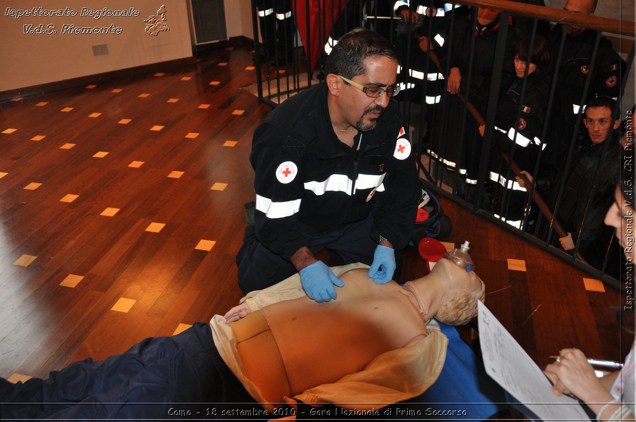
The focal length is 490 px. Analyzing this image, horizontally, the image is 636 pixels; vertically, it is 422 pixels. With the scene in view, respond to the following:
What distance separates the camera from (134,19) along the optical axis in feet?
17.2

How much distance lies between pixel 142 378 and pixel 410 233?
4.24ft

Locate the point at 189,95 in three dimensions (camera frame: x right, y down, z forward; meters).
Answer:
(-1.29, -1.17, 4.91)

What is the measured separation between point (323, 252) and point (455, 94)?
1721 mm

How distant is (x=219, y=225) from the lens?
3027 mm

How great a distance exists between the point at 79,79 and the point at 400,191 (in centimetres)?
425

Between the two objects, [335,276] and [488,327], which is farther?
[335,276]

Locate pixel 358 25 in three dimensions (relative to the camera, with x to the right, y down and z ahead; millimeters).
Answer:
(369, -1683, 4398)

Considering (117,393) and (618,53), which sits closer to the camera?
(117,393)

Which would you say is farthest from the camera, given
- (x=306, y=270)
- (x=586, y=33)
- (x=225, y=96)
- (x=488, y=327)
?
(x=225, y=96)

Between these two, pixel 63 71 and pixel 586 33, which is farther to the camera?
pixel 63 71

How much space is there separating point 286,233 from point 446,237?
1157mm

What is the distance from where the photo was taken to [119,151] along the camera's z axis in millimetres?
3854

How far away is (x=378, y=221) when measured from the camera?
2.35 m

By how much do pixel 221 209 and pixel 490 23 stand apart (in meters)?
2.25

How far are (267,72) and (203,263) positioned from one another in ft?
8.03

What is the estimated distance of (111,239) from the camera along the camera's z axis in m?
2.89

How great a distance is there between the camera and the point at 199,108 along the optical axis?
4.63 m

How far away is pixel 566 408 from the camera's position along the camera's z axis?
123 centimetres

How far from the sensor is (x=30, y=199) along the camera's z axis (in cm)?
326

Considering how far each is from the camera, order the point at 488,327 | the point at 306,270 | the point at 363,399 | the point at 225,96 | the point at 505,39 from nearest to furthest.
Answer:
the point at 488,327, the point at 363,399, the point at 306,270, the point at 505,39, the point at 225,96

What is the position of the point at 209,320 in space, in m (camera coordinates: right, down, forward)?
(-0.53, 0.54, 2.37)

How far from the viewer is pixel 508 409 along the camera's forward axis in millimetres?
1520
